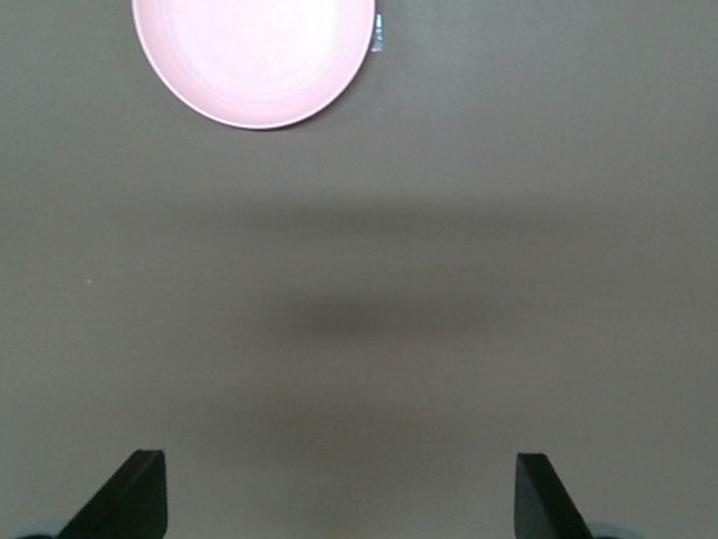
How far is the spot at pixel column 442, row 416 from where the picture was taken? It's roughly 59.4 centimetres from the lens.
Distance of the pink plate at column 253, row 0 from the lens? 49.4 centimetres, roughly.
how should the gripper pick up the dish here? grip it gently by the rim
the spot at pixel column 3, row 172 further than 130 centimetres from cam No
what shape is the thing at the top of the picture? round
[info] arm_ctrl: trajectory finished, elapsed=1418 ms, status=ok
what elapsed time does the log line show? 1418 ms
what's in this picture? a pale pink plate sits partly out of view at the top of a plain grey surface, with two dark gripper fingers at the bottom.
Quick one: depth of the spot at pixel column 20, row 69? It's about 52.9 centimetres away.
